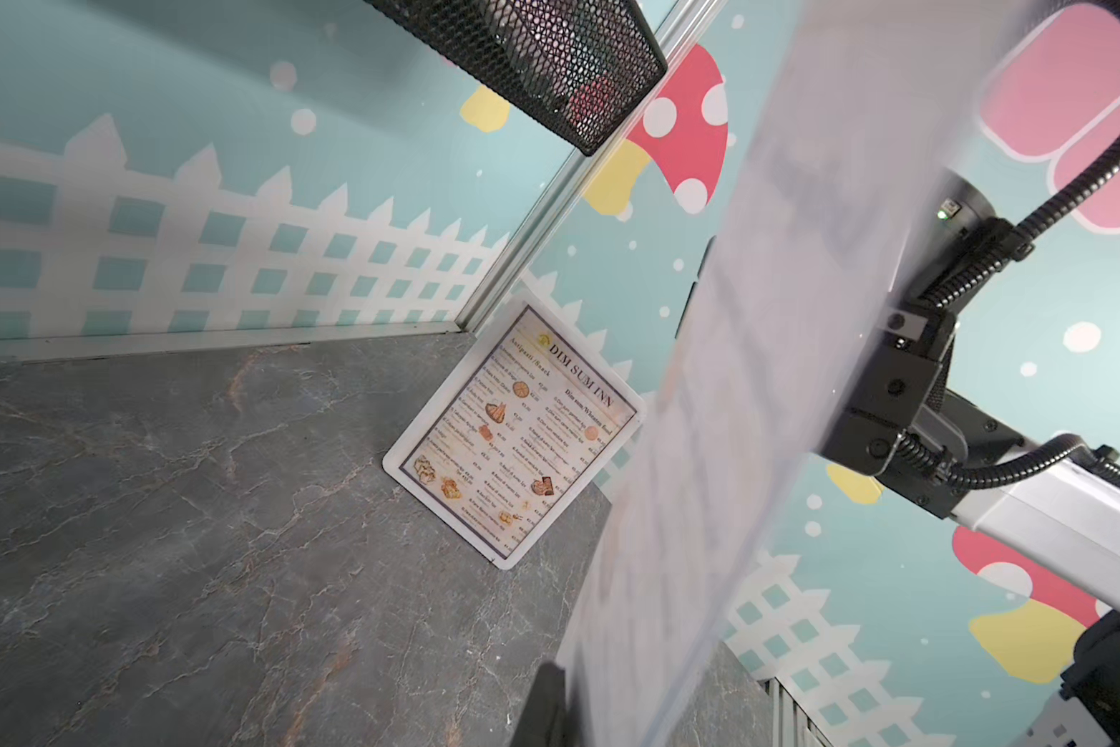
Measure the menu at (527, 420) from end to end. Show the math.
Physical size ≈ 19.5 cm
Edge pixels: (448, 510), (582, 359)
Size in the image = √((582 − 448)² + (510 − 359)²) = 202 px
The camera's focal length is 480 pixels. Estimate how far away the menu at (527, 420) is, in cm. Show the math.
Depth = focal length × physical size / size in the image = 480 × 19.5 / 202 = 46.3 cm
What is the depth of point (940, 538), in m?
0.622
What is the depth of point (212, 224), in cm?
39.5
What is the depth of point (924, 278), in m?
0.247
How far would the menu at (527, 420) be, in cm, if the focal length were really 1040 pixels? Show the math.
Depth = focal length × physical size / size in the image = 1040 × 19.5 / 202 = 100.4 cm
